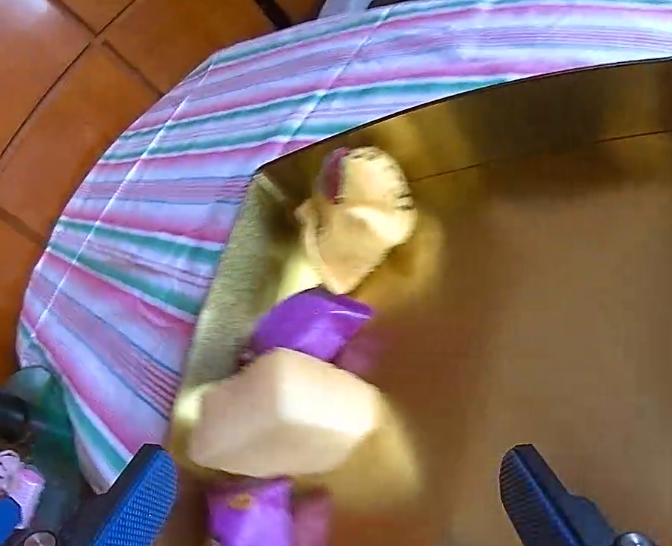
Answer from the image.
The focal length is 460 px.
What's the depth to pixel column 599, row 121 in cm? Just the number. 21.1
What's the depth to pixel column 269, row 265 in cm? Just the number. 29.3
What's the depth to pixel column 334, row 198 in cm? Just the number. 24.5
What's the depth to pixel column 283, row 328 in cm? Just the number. 23.6
